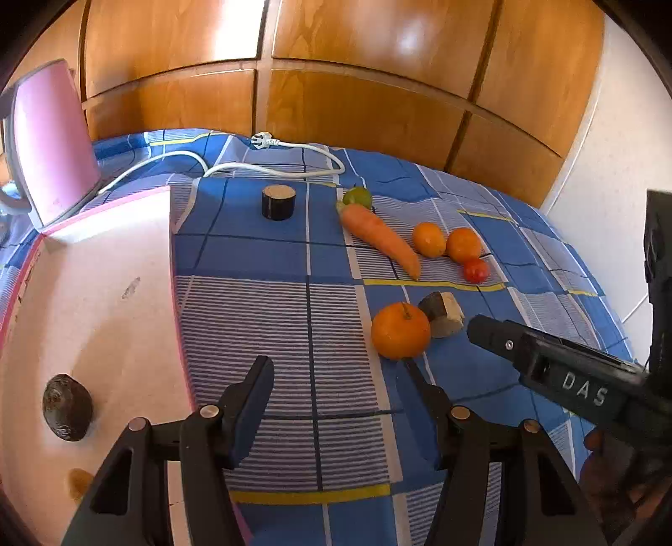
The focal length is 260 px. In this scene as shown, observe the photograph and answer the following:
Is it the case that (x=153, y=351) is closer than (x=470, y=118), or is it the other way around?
(x=153, y=351)

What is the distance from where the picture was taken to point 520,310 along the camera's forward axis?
21.7 centimetres

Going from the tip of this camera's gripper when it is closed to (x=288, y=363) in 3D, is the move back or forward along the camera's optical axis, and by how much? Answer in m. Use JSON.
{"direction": "forward", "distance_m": 0.020}

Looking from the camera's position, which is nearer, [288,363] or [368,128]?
[288,363]

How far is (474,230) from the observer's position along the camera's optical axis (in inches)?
11.58

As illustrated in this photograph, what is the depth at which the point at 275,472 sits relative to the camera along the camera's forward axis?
0.106m

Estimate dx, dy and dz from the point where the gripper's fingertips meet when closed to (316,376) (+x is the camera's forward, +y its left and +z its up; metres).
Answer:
(0.018, 0.010, -0.016)

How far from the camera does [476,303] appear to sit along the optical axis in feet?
0.712

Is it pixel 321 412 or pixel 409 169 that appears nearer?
pixel 321 412

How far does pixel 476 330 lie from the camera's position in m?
0.140

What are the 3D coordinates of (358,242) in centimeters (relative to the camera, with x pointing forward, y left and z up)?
(24.6, -2.3, 4.8)

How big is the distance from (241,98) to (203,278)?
0.345 metres

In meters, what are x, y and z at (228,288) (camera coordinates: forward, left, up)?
(0.181, 0.078, 0.002)

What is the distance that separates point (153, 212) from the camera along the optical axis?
0.211 meters

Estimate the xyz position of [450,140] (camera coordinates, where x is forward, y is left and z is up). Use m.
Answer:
(0.414, -0.234, 0.304)

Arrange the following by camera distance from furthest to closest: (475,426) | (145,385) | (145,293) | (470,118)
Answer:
1. (470,118)
2. (145,293)
3. (145,385)
4. (475,426)

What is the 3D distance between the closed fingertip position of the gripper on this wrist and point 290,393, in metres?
0.035

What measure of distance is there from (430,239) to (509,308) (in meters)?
0.109

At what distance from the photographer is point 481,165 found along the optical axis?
0.455m

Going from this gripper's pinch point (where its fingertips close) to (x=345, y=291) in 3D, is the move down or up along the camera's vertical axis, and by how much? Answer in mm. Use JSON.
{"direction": "up", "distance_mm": 35}

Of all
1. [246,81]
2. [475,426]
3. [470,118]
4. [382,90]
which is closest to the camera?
[475,426]

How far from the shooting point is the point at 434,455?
62 millimetres

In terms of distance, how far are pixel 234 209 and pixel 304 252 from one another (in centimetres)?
9.8

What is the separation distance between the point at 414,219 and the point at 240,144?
0.296 meters

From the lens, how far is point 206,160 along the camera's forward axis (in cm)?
31.8

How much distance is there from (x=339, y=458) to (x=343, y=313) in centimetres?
10.0

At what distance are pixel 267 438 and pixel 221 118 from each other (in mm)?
463
